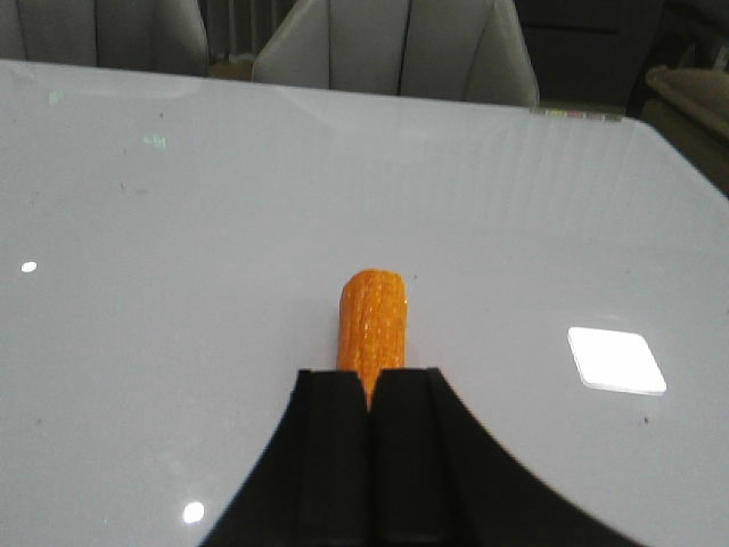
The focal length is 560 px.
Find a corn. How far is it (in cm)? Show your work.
Location: (371, 321)
Opposite edges: (339, 335), (406, 339)
Apparent span = sqrt((406 - 339)**2 + (339 - 335)**2) = 67 px
Physical span ~ 4.0 cm
Distance = focal length * physical span / apparent span = 560 * 4.0 / 67 = 33.4 cm
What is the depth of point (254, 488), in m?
0.077
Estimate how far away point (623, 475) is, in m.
0.302
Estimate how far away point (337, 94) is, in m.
0.855
